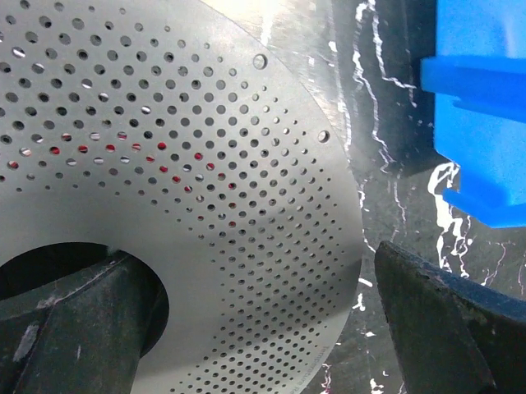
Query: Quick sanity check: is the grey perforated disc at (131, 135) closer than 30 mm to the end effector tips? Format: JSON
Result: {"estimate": false}
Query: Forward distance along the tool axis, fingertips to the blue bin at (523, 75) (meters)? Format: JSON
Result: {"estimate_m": 0.035}
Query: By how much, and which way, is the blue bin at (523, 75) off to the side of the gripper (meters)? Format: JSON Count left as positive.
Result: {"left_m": -0.094}
